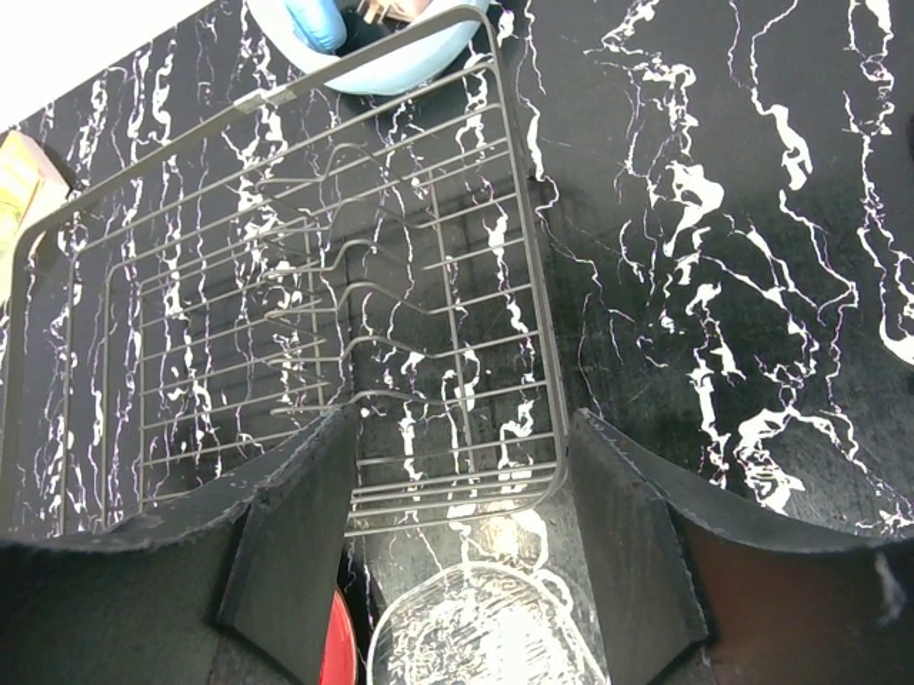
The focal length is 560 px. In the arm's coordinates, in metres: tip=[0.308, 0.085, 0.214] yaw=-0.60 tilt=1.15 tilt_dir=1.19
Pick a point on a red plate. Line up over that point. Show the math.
Red plate: pixel (340, 645)
Where the gripper would land: (615, 450)
Error right in the picture ~ -0.179 m
Error up in the picture ~ -0.120 m
Picture right, in the arm's axes = (cos(yaw), sin(yaw)) = (cos(-0.60), sin(-0.60)) = (0.825, -0.565)
Picture up, in the arm's axes = (-sin(yaw), cos(yaw)) = (0.565, 0.825)
Move = error right * picture right + error up * picture up = -0.179 * (0.825, -0.565) + (-0.120) * (0.565, 0.825) = (-0.215, 0.002) m
Target = tip + move = (0.308, 0.085) + (-0.215, 0.002) = (0.093, 0.087) m
Distance to move = sqrt((-0.215)**2 + 0.002**2) = 0.215 m
Lined up to begin with (within 0.02 m)? 0.215 >= 0.02, so no
